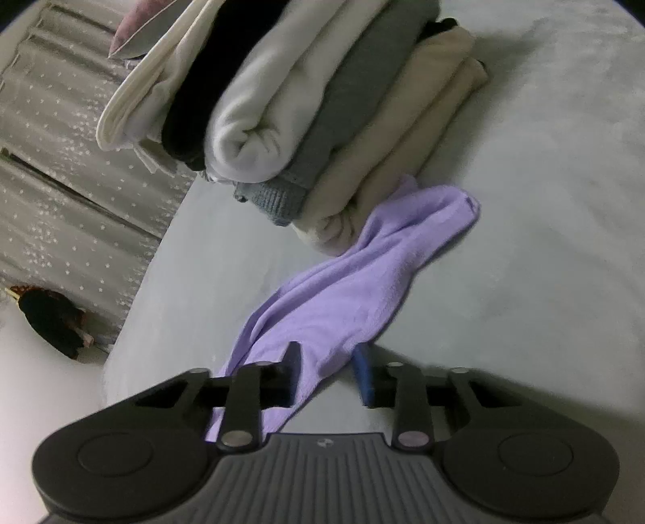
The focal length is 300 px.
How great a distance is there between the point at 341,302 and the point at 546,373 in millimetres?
120

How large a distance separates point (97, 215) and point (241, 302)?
2.400m

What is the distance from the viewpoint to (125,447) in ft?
0.147

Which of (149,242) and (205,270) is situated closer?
(205,270)

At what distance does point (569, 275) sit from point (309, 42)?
16.1 centimetres

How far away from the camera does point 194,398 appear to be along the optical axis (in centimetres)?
7.1

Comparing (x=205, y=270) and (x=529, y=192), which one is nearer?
(x=529, y=192)

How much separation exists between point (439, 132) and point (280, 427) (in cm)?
22.6

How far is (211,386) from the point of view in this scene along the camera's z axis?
84 mm

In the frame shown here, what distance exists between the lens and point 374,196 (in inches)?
7.22

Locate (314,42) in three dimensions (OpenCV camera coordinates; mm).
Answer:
(-5, -124, 122)

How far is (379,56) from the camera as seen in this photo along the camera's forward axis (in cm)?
13.9

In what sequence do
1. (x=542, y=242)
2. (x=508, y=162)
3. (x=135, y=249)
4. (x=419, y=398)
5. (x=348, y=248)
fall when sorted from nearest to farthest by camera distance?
(x=419, y=398), (x=542, y=242), (x=508, y=162), (x=348, y=248), (x=135, y=249)

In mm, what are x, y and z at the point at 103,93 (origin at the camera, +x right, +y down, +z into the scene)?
(-1675, -1409, 1484)

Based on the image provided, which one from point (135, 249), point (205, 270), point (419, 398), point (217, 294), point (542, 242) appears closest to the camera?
point (419, 398)

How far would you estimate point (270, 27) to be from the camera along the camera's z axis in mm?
116

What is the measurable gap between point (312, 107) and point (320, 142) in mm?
21

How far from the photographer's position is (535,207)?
0.110 m

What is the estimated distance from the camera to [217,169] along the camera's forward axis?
0.145m

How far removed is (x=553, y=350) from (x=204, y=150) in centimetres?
18.6

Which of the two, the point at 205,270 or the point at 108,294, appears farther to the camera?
the point at 108,294

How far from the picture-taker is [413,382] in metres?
0.084

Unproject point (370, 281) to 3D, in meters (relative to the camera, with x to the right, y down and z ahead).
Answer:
(0.026, 0.002, 0.169)
